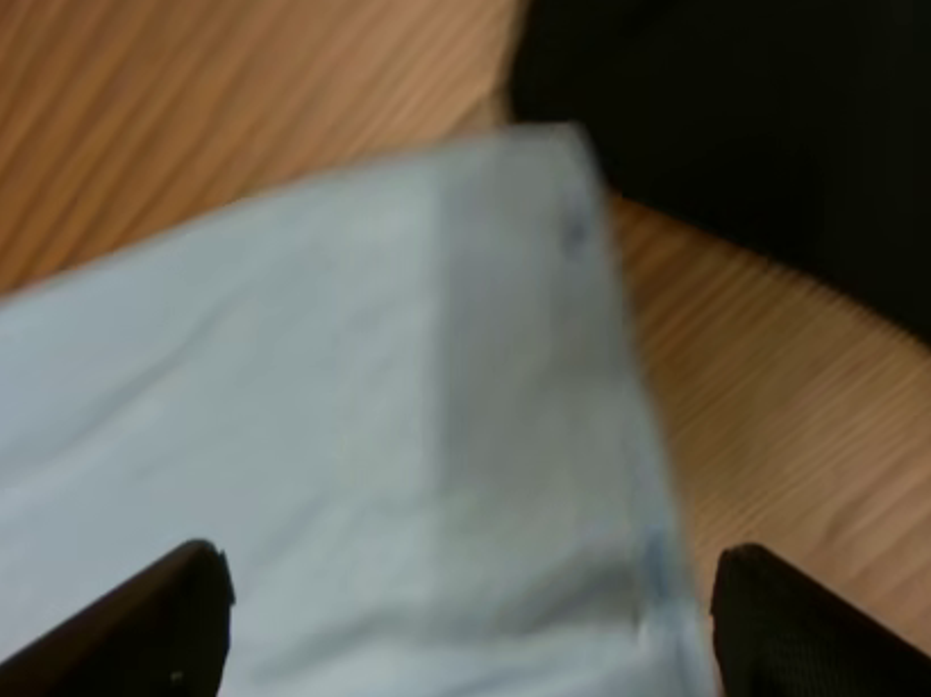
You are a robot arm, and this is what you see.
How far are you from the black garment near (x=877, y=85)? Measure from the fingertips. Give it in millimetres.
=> 159 millimeters.
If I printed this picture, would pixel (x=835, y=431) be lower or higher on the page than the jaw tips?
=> Higher.
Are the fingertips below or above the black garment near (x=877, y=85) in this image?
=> Below.
